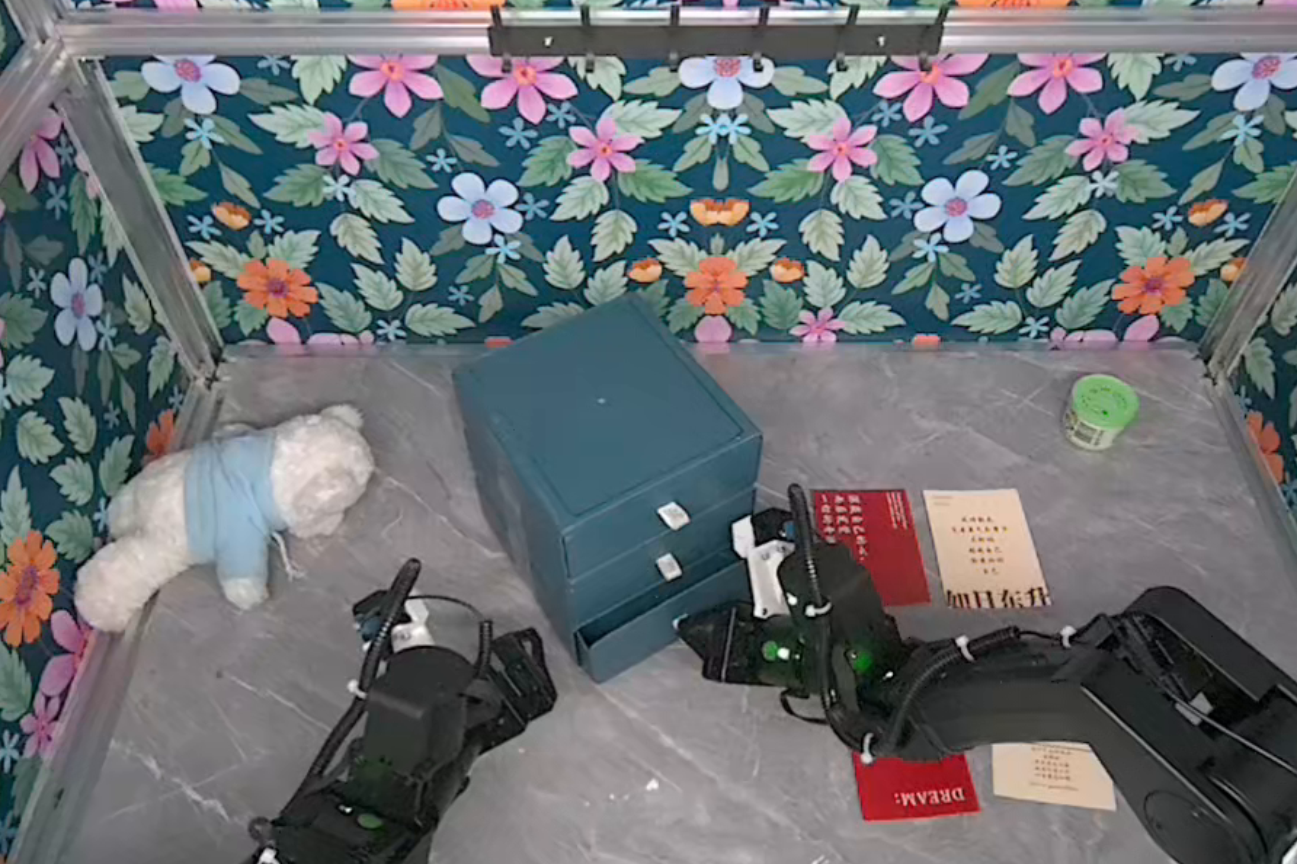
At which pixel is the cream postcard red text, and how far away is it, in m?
(985, 544), 1.060 m
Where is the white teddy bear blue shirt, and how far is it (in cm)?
(227, 501), 99.3 cm
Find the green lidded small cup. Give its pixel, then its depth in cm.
(1101, 405), 111.4 cm
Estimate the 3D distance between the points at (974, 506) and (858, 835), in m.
0.366
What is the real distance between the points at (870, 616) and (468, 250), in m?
0.624
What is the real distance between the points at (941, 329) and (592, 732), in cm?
62.4
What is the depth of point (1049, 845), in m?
0.875
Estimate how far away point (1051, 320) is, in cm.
124.2
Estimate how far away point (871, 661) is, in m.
0.778
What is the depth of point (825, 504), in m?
1.086
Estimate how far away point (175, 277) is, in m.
1.162
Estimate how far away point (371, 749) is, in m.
0.675
